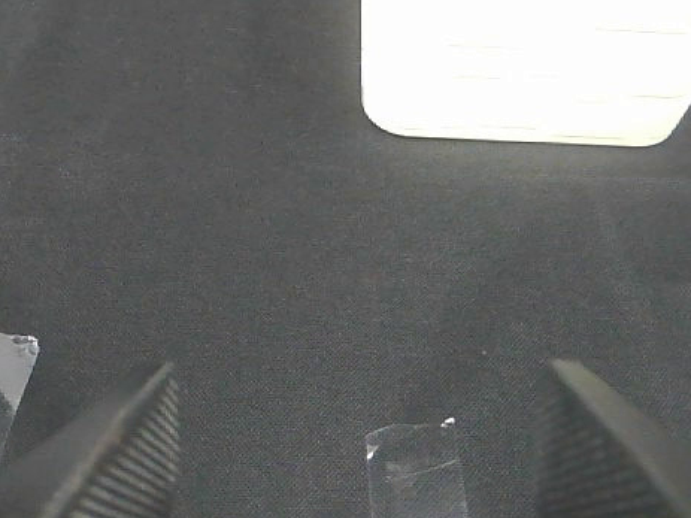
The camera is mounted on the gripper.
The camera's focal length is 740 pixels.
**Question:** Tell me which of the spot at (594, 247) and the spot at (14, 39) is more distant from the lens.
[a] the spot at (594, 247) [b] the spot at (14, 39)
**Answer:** b

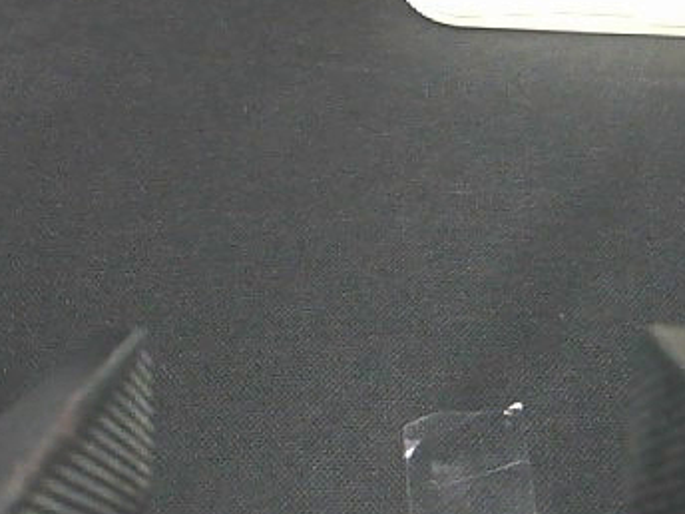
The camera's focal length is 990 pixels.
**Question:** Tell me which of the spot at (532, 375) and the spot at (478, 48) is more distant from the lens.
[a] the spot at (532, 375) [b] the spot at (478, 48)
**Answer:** b

